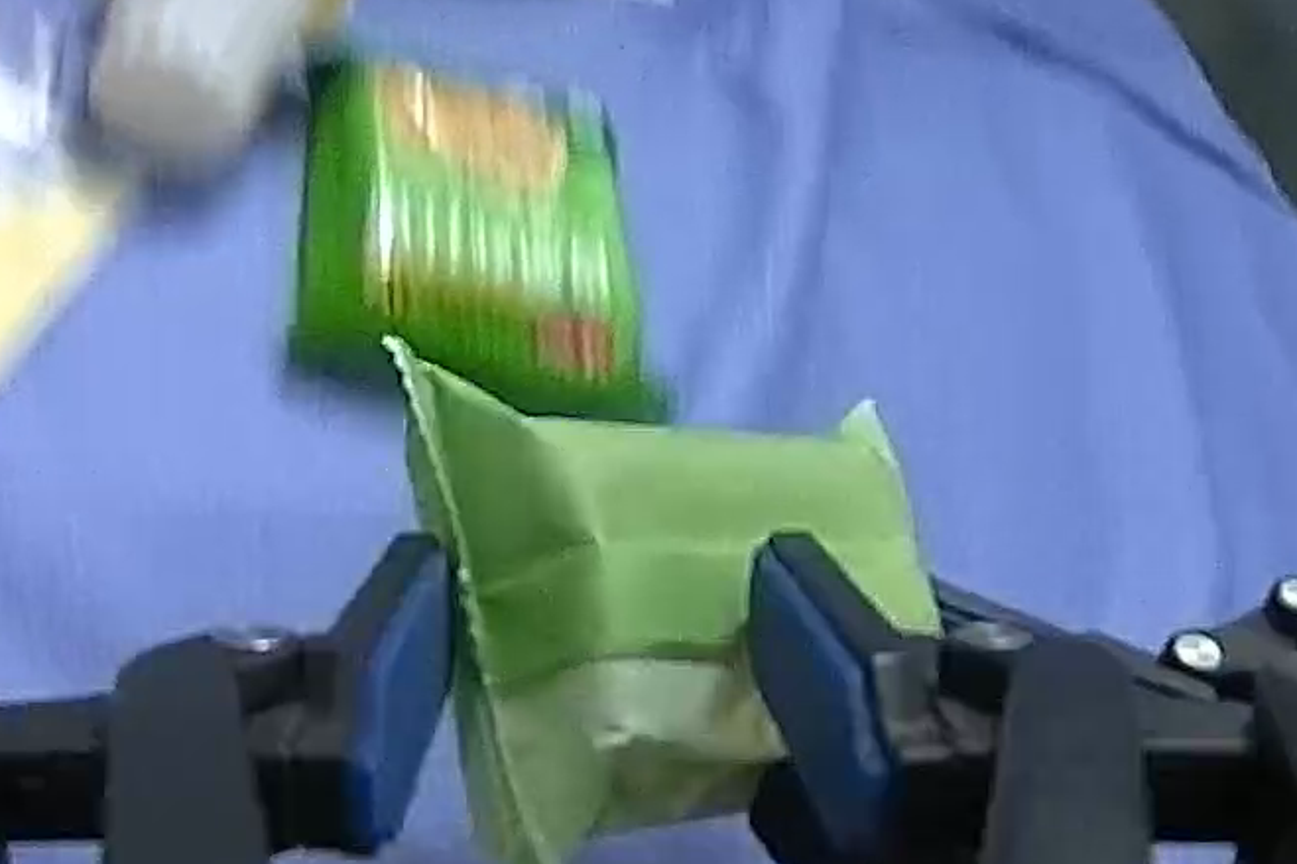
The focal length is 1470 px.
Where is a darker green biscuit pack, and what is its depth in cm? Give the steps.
Pixel: (463, 237)
Endpoints: (300, 218), (631, 250)
Size in pixels = √((631 − 300)² + (250 − 218)²) = 333 px
Physical size ≈ 6.3 cm
Depth = focal length × physical size / size in pixels = 1470 × 6.3 / 333 = 27.8 cm
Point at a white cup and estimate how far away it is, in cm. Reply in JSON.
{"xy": [209, 6], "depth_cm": 25.1}
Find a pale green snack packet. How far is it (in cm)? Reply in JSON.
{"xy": [662, 591], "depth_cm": 14.8}
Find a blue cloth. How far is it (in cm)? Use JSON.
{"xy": [988, 217], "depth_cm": 39.9}
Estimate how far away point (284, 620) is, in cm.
20.7
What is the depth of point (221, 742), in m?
0.086
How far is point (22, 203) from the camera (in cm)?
23.5
